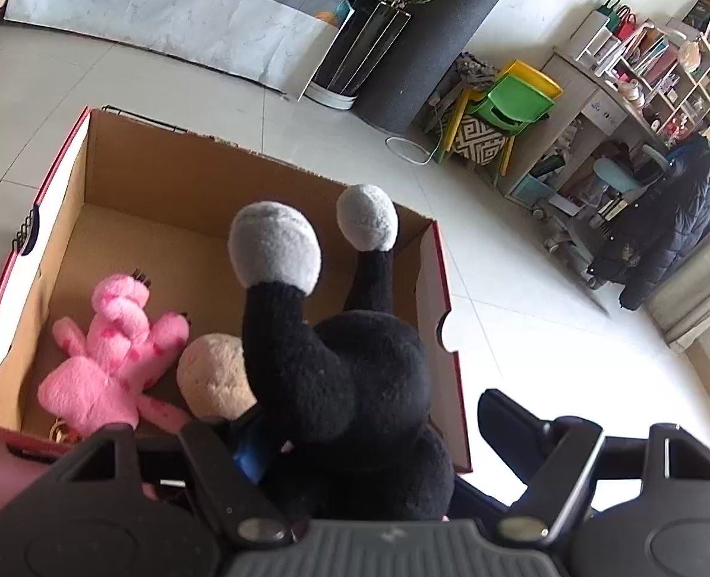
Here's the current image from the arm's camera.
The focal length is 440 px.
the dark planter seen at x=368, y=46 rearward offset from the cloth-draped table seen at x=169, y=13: 255 mm
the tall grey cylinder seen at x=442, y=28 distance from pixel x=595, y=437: 1621 mm
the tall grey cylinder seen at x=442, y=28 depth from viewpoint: 1364 mm
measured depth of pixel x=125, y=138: 297 mm
